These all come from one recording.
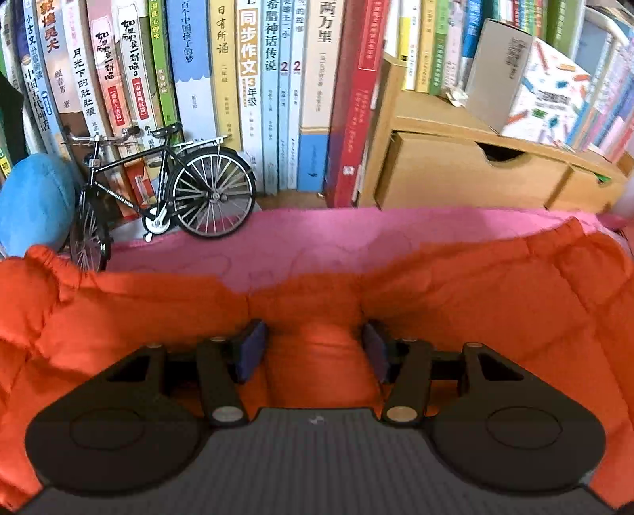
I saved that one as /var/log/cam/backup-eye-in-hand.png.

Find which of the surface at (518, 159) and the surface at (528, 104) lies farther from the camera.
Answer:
The surface at (518, 159).
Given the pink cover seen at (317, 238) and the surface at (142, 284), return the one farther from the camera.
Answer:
The pink cover seen at (317, 238).
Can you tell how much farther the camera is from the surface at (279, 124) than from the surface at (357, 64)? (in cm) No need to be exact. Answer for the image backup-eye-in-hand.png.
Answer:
5 cm.
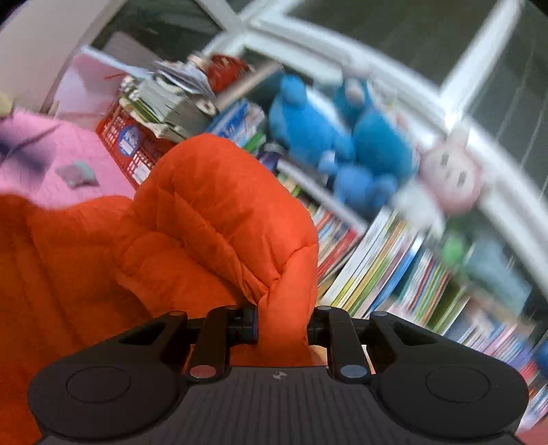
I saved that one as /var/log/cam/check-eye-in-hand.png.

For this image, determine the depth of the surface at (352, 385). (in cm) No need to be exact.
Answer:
5 cm.
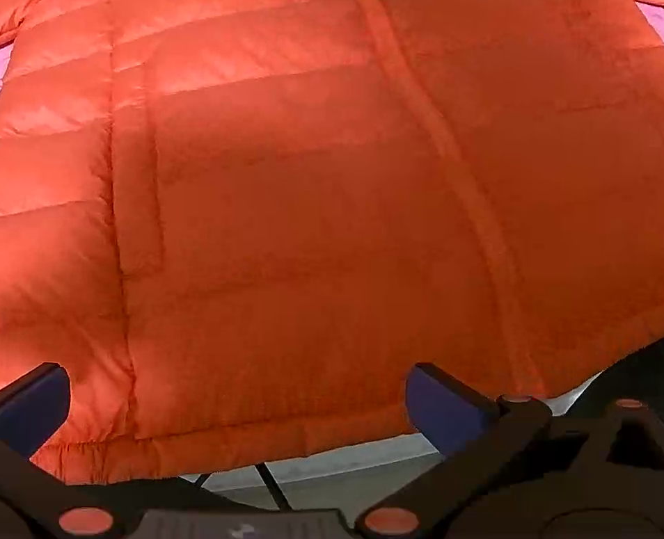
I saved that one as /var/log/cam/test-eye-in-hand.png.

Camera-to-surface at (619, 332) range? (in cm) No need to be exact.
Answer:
20 cm.
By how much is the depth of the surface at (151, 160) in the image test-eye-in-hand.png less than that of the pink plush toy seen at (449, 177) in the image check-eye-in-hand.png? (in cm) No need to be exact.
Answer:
21 cm.
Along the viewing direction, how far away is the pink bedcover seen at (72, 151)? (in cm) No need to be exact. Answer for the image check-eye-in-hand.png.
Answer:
40 cm.
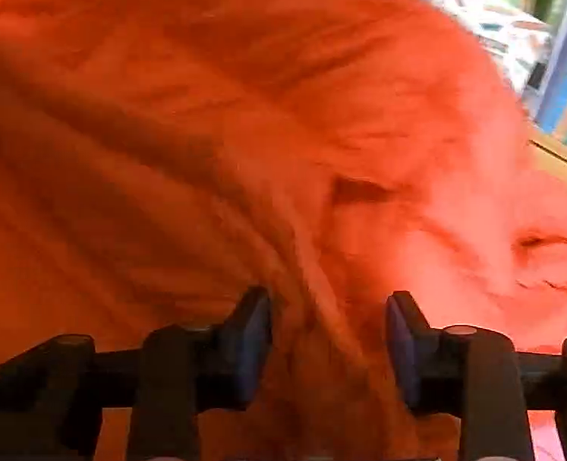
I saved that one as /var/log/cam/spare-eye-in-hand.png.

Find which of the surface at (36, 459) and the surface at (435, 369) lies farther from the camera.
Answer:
The surface at (435, 369).
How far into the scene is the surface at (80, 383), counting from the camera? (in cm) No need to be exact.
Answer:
8 cm.
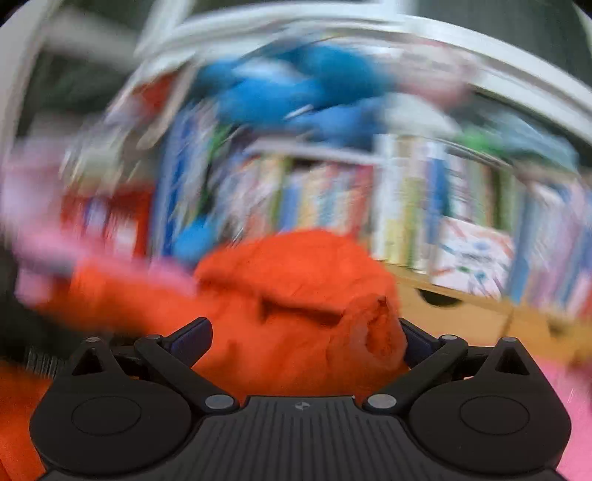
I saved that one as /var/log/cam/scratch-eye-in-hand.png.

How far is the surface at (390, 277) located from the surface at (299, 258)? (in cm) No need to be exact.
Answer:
12 cm.
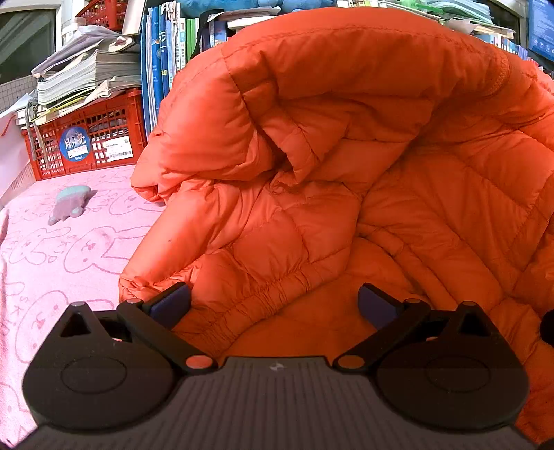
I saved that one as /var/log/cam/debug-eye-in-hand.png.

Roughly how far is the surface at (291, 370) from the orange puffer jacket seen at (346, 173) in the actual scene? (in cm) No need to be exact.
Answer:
17 cm.
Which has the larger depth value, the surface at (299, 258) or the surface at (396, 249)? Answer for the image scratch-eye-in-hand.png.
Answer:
The surface at (396, 249).
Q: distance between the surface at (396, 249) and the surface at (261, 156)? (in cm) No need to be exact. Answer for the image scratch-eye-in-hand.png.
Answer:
26 cm.
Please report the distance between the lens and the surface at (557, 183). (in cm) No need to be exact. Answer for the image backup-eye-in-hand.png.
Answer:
25 cm.
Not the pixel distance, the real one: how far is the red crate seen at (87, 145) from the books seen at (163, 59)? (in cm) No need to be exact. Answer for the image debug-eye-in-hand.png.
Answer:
23 cm.
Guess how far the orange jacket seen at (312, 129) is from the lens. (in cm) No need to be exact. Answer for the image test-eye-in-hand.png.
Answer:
23 cm.
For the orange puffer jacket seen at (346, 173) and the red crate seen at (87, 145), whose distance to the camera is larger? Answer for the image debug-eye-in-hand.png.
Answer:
The red crate.
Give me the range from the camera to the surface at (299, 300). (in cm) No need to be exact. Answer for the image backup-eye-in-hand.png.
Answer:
14 cm.
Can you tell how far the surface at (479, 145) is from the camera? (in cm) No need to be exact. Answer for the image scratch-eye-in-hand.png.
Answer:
38 cm.
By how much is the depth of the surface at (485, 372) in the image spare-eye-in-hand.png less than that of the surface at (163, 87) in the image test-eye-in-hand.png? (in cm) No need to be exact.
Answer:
16 cm.
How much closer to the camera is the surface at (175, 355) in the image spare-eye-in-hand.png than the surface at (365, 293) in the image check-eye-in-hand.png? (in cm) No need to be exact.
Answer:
36 cm.
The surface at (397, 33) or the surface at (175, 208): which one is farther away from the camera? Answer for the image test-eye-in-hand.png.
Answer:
The surface at (397, 33).
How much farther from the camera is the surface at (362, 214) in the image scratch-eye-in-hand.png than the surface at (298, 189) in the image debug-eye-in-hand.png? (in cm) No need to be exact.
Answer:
16 cm.
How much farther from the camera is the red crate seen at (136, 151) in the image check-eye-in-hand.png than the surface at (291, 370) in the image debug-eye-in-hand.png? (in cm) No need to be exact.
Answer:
46 cm.
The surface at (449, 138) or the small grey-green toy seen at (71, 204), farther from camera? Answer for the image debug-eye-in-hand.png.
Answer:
The small grey-green toy seen at (71, 204).
